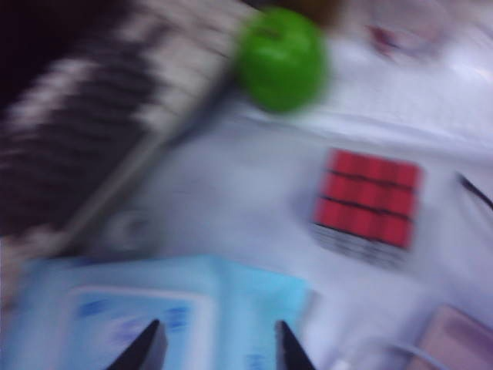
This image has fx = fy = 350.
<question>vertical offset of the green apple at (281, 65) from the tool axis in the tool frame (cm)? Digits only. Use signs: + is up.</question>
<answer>2.9</answer>
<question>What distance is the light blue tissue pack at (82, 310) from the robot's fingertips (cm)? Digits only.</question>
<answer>19.9</answer>
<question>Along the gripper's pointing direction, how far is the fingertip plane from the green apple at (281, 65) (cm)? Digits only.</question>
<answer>22.0</answer>
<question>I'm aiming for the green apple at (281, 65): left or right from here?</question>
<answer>right</answer>
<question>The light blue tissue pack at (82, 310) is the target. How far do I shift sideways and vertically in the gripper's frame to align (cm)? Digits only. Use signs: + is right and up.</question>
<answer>(-11.3, -12.0)</answer>
